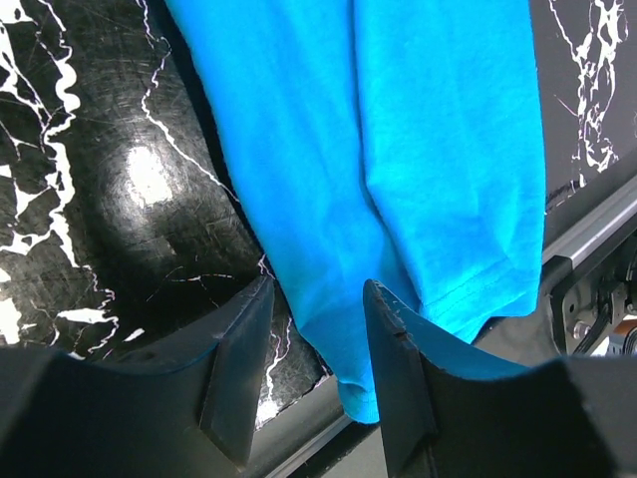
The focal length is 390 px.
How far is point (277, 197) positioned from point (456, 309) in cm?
9.0

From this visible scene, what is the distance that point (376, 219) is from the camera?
0.534ft

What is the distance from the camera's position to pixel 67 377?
0.039 meters

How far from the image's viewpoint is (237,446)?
104 mm

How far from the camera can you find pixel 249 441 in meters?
0.124

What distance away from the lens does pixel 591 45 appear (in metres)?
0.247

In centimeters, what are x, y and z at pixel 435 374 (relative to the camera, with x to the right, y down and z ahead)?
(1.9, 2.3, 6.4)

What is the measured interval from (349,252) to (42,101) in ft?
0.368

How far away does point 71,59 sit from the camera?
11.1 centimetres

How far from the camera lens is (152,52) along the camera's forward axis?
0.121 meters

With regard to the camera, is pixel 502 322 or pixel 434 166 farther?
pixel 502 322

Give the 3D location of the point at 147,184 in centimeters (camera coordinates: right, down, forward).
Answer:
(-5.6, -1.8, 12.6)

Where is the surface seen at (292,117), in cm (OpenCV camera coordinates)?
(-0.9, -4.3, 13.8)

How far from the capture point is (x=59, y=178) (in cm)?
11.4

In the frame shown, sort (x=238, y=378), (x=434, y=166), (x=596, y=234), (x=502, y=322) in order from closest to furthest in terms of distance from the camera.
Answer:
(x=238, y=378), (x=434, y=166), (x=502, y=322), (x=596, y=234)

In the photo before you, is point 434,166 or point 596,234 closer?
point 434,166

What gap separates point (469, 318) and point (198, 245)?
0.117 m

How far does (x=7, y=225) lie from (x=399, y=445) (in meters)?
0.120

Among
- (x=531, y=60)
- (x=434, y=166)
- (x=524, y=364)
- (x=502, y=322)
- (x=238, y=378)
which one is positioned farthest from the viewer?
(x=524, y=364)

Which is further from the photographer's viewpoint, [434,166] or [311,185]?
[434,166]

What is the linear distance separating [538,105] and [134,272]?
0.211 m

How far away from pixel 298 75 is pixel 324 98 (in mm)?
13

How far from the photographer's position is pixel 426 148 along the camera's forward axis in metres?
0.169
